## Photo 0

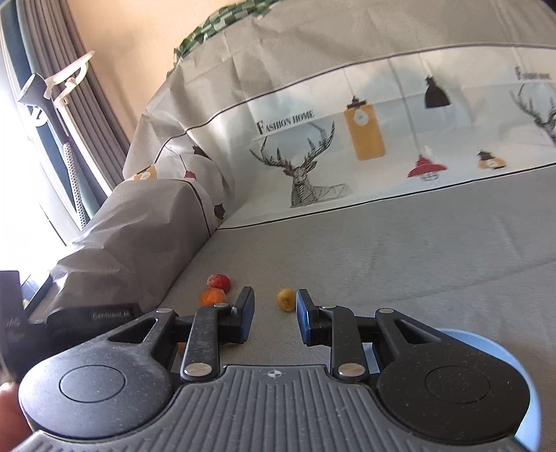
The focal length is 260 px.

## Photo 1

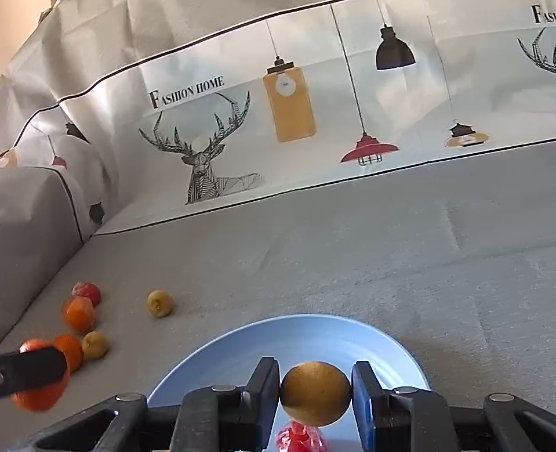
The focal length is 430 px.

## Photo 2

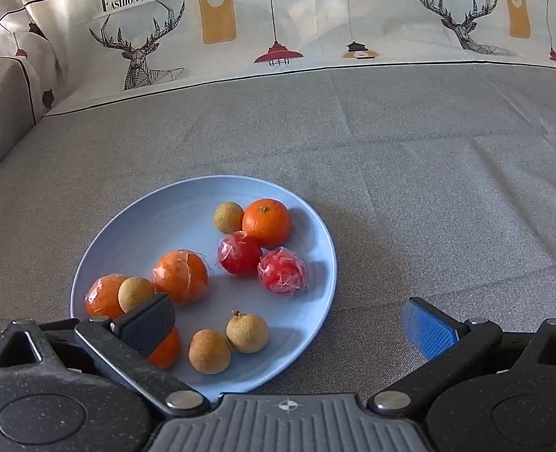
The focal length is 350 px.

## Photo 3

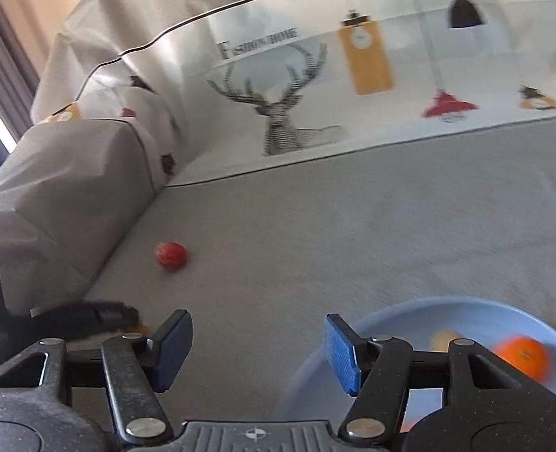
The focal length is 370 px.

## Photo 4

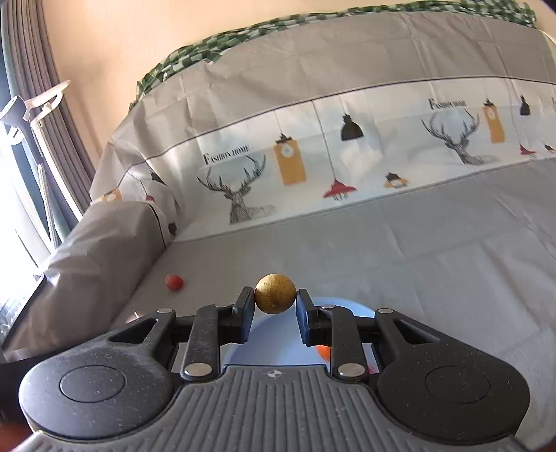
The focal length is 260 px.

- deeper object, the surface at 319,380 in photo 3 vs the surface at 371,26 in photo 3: the surface at 371,26 in photo 3
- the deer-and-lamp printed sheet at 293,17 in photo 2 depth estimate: 54.4 centimeters
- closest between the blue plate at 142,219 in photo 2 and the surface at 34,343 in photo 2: the surface at 34,343 in photo 2
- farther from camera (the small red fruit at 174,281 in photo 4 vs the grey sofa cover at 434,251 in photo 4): the small red fruit
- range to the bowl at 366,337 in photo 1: 28.4 centimeters
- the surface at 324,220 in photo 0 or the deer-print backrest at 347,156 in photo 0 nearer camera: the surface at 324,220 in photo 0
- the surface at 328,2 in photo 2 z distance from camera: 53.0 centimeters
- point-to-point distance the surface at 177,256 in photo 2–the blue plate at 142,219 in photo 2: 8.5 centimeters
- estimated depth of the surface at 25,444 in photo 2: 3.8 centimeters
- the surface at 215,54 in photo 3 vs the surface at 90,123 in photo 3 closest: the surface at 90,123 in photo 3
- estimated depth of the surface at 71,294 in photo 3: 35.8 centimeters
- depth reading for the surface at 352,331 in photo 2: 22.5 centimeters
